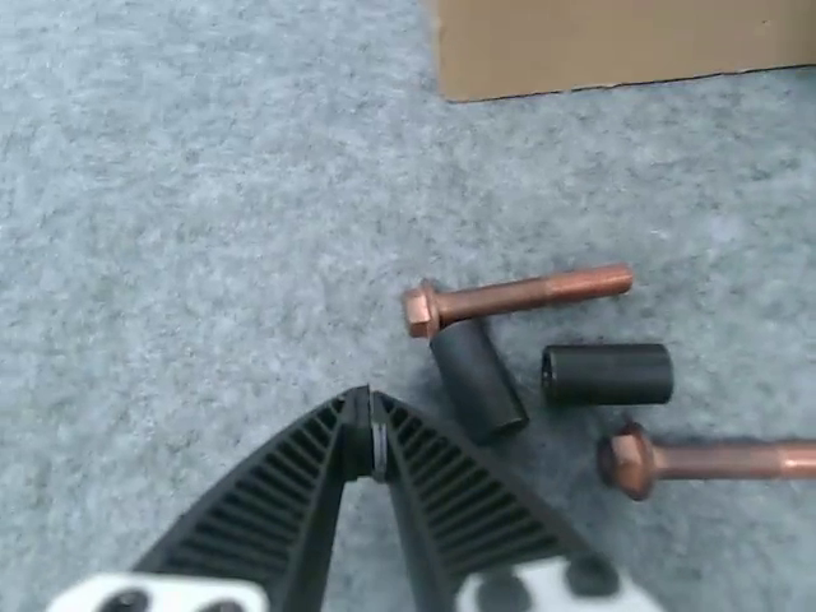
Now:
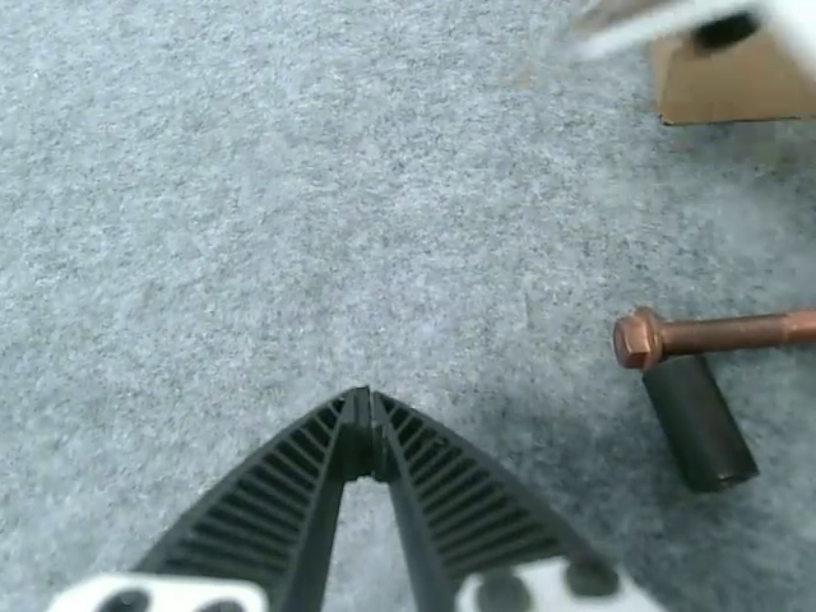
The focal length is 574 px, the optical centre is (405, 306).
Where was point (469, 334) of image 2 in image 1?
[270, 323]
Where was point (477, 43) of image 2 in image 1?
[269, 25]
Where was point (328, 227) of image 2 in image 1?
[116, 225]
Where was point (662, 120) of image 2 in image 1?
[444, 98]
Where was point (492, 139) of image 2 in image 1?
[287, 123]
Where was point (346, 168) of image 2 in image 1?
[134, 161]
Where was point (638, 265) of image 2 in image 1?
[426, 239]
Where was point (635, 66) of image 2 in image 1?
[420, 46]
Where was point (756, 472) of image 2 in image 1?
[528, 420]
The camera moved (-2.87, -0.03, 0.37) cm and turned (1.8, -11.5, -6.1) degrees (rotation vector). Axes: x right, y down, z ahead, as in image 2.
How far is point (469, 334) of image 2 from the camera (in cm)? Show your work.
In image 1: (270, 323)
Lens distortion: small
Without the rotation = (270, 323) rotated by (-1.8, 11.5, 6.1) degrees = (385, 332)
Shift in x = 385 - 469 = -84 px
Pixels from centre = 385 - 405 = -20 px
Depth = (focal length × move right - pixels from centre × move ahead) / shift = (574 × (-2.87) - (-20) × 0.37) / (-84) = (-1647.38 - (-7.4)) / (-84) = -1639.98 / (-84) = 19.5 cm
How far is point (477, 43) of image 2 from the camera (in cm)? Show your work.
In image 1: (269, 25)
Lens distortion: small
Without the rotation = (269, 25) rotated by (-1.8, 11.5, 6.1) degrees = (416, 46)
Shift in x = 416 - 477 = -61 px
Pixels from centre = 416 - 405 = 11 px
Depth = (focal length × move right - pixels from centre × move ahead) / shift = (574 × (-2.87) - 11 × 0.37) / (-61) = (-1647.38 - 4.07) / (-61) = -1651.45 / (-61) = 27.1 cm
